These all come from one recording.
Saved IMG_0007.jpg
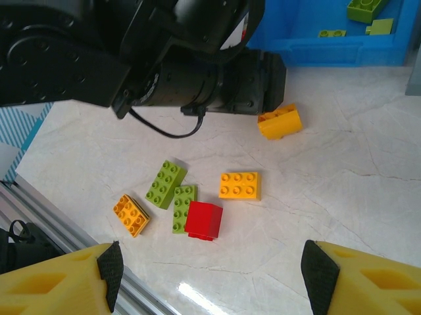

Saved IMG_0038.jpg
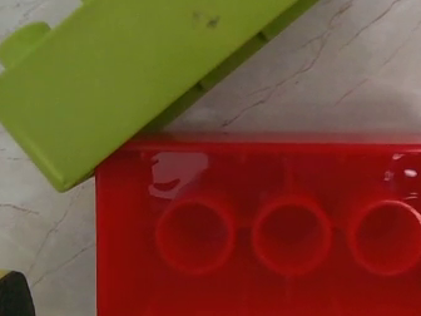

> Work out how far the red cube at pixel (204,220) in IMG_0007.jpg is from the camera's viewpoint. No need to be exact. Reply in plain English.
About 305 mm.
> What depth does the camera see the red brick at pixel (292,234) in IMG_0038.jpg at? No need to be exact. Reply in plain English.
Somewhere near 83 mm.
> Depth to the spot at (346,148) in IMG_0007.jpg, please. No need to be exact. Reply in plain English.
Looks like 289 mm.
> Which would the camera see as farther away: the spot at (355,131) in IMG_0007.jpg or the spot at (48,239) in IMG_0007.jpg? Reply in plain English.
The more distant is the spot at (48,239) in IMG_0007.jpg.
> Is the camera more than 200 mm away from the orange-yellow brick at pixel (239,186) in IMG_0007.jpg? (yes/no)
Yes.
